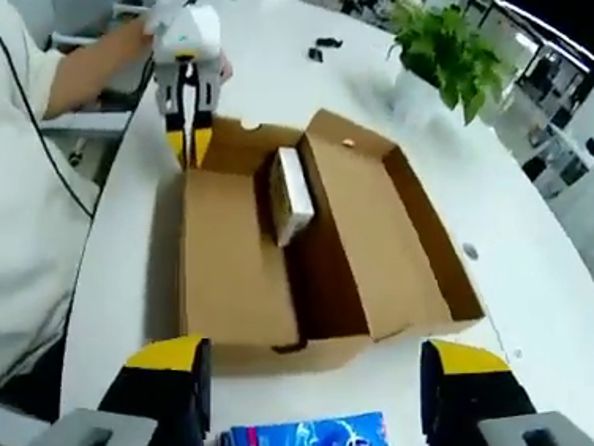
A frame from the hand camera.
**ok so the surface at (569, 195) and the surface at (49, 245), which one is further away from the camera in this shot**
the surface at (569, 195)

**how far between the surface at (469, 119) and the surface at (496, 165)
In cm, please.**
~30.5 cm

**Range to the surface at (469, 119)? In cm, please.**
~75.0 cm

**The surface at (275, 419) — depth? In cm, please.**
~28.0 cm

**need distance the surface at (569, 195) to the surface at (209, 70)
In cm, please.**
~118.8 cm

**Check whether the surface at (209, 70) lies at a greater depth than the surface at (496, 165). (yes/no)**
no

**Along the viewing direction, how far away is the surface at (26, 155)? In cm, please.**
~28.6 cm

